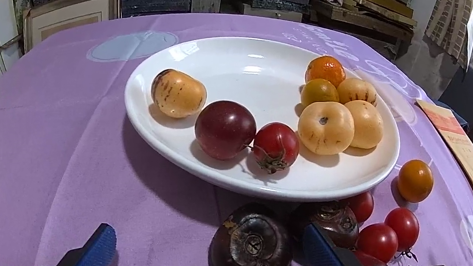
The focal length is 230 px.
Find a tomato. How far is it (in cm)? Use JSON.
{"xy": [276, 145], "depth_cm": 14.1}
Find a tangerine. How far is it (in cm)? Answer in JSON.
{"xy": [325, 70], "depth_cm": 20.5}
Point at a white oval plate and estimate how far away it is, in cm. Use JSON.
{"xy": [246, 60], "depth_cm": 28.0}
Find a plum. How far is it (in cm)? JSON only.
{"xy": [225, 130], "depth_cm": 14.5}
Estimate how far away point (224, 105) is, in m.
0.150
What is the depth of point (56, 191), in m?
0.152
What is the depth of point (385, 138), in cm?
16.5
